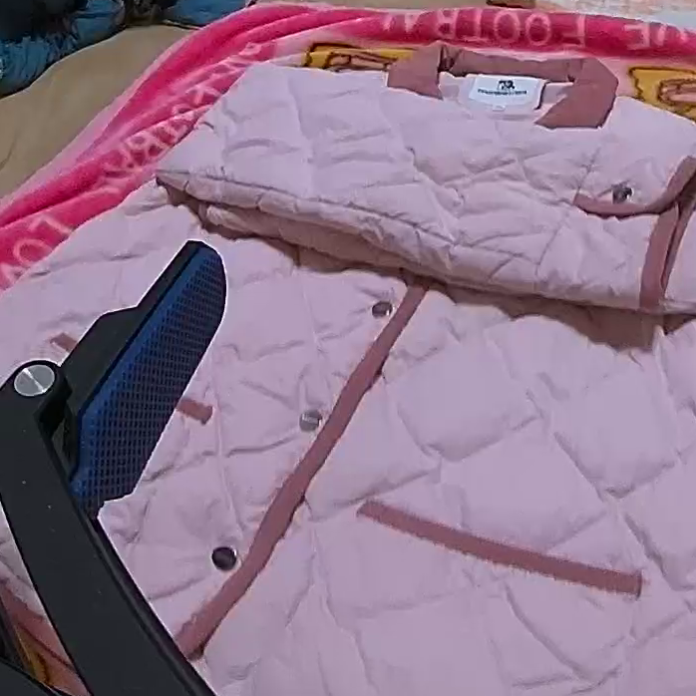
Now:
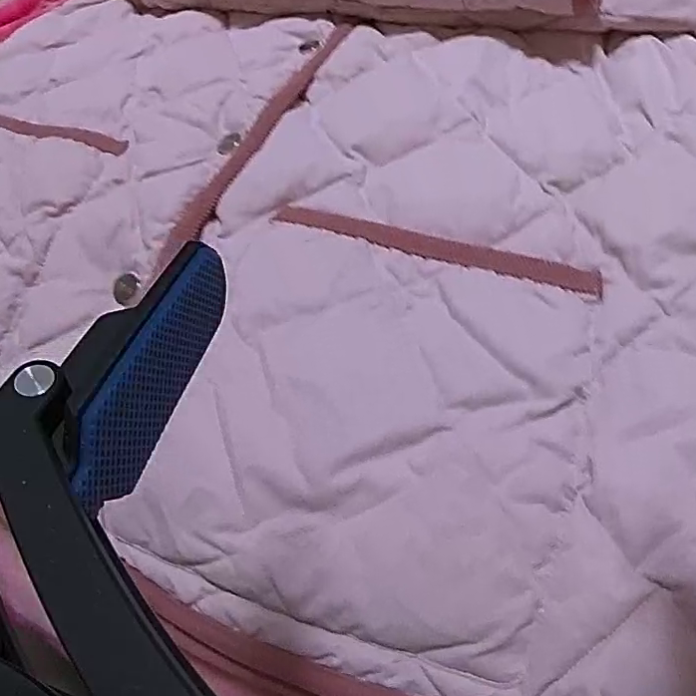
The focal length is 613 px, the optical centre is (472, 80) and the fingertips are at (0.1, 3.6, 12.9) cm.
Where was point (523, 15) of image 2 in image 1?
[592, 303]
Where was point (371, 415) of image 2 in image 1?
[448, 692]
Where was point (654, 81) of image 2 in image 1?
out of view
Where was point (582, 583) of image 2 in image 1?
out of view
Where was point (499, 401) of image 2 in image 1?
[550, 681]
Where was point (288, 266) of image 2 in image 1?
[378, 566]
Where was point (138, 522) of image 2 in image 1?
out of view
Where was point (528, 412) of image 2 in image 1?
[573, 689]
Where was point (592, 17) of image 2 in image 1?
[657, 306]
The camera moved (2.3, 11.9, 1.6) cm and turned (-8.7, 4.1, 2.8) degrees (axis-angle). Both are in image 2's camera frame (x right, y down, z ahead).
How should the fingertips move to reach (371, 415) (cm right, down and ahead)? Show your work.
In image 1: (448, 692)
Lens distortion: too large to triangulate
Depth by eye ~ 17.5 cm
Right of the camera ~ -3.3 cm
Down from the camera ~ 10.8 cm
Offset = (right, down, depth) - fingertips = (-3.3, 10.8, 17.5) - (0.1, 3.6, 12.9) = (-3.4, 7.2, 4.6) cm
Would closing now pinch that exact spot? no
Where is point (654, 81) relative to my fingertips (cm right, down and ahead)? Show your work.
In image 1: out of view, so can't triangulate
Depth by eye ~ 33.0 cm
Right of the camera ~ 10.1 cm
Down from the camera ~ 0.0 cm
Offset = (right, down, depth) - fingertips = (10.1, 0.0, 33.0) - (0.1, 3.6, 12.9) = (10.0, -3.6, 20.1) cm
Would closing now pinch that exact spot? no
